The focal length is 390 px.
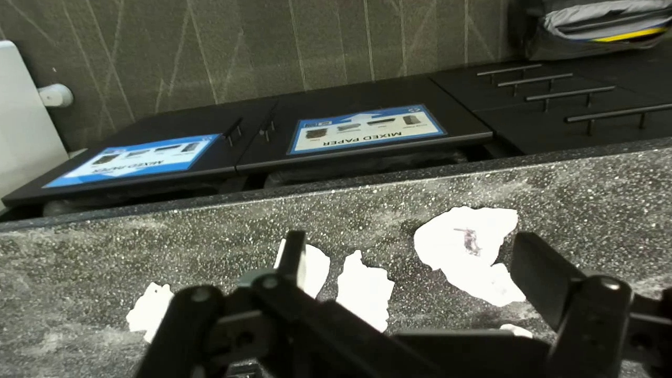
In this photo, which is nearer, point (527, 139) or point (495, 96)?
point (527, 139)

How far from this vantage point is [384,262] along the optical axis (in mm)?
561

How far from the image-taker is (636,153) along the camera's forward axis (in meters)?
0.481

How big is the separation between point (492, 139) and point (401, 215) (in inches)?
9.66

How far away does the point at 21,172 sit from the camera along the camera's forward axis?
1.239 metres

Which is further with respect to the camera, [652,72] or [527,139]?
[652,72]

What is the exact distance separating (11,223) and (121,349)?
25.9 cm

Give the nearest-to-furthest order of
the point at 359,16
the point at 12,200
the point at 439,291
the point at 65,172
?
the point at 439,291
the point at 12,200
the point at 65,172
the point at 359,16

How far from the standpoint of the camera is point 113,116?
1.360 m

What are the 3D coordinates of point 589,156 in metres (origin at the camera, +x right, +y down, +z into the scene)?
(0.321, -0.044, 0.489)

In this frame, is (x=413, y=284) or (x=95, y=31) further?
(x=95, y=31)

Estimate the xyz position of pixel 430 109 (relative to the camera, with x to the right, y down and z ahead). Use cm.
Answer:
(19.9, -17.4, 82.0)

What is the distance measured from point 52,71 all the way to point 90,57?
5.99 inches

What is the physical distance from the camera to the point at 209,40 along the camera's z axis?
123.2 centimetres

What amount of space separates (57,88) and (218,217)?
116.9cm

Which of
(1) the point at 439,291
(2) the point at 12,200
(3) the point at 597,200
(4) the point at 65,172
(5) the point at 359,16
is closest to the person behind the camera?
(3) the point at 597,200

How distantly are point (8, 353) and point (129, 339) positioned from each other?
21.5cm

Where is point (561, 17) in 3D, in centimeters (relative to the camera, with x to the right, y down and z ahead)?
(58.3, -45.4, 100.3)

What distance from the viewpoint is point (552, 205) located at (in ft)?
1.693

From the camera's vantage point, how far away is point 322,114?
0.929 m

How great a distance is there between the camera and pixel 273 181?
70.9 centimetres

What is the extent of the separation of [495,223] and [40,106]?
152.1 cm

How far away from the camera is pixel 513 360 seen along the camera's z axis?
3.33 inches
